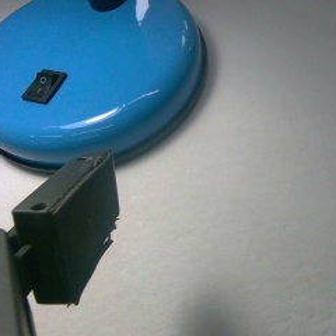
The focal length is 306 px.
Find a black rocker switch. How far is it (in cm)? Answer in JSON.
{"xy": [43, 86], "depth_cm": 15.6}
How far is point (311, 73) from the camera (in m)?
0.179
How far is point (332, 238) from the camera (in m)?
0.132
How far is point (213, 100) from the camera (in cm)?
17.5
